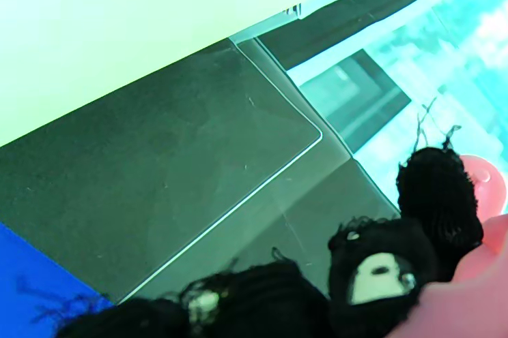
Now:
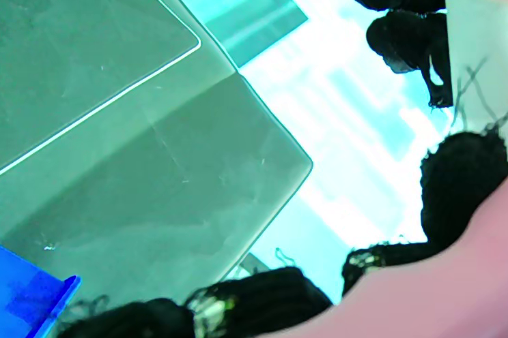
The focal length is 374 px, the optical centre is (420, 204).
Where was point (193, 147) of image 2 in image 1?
[315, 231]
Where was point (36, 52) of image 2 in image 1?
[197, 159]
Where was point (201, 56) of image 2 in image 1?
[323, 147]
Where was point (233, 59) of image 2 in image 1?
[348, 146]
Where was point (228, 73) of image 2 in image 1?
[344, 160]
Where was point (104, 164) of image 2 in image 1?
[244, 252]
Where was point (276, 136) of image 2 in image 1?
[385, 214]
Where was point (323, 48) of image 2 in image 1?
[424, 125]
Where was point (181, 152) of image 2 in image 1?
[305, 237]
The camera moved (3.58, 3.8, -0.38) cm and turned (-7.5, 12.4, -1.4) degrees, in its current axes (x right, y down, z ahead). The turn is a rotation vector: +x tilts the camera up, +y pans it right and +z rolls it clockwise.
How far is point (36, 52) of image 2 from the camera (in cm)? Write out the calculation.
Match in image 1: (197, 159)
Lens distortion: too large to triangulate
Depth by eye ≈ 35.7 cm
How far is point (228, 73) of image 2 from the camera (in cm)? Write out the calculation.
Match in image 1: (344, 160)
Lens distortion: small
Without the rotation = (344, 160) rotated by (7.5, -12.4, 1.4) degrees = (253, 101)
Disparity in y = 101 - 73 = 28 px
Pixels from centre = 101 - 204 = -103 px
Depth = (focal length · move down - pixels from centre · move ahead) / disparity = (374 · 3.8 - (-103) · (-0.38)) / 28 = (1421.2 - 39.14) / 28 = 1382.06 / 28 = 49.4 cm
